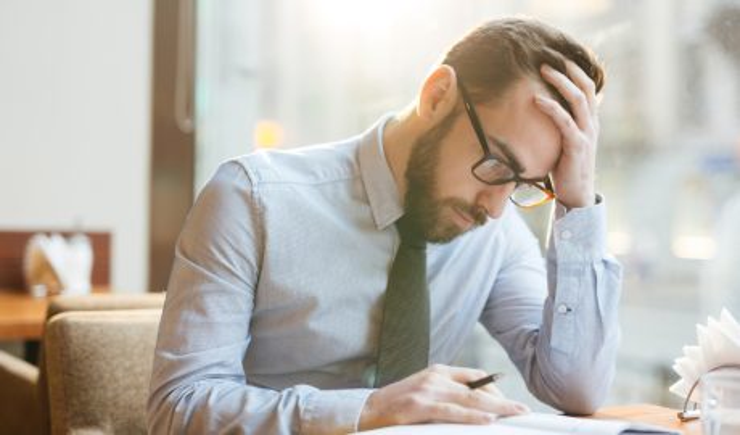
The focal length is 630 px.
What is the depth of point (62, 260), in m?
2.87
